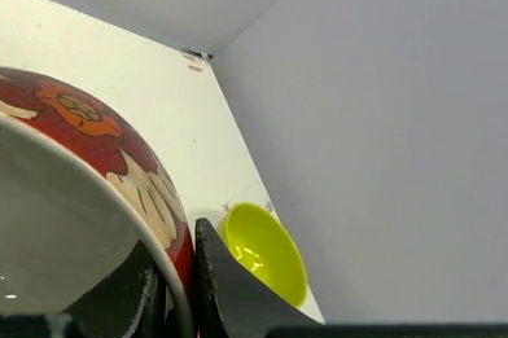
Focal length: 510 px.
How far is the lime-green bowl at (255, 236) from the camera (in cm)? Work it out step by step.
True size ≈ 10.9 cm
Edge pixels: (229, 212), (306, 289)
Apparent size = √((306 − 229)² + (289 − 212)²) = 109 px
Depth = focal length × true size ÷ apparent size = 510 × 10.9 ÷ 109 = 51.0 cm
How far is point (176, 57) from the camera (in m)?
0.70
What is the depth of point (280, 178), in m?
0.71
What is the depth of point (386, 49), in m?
0.63
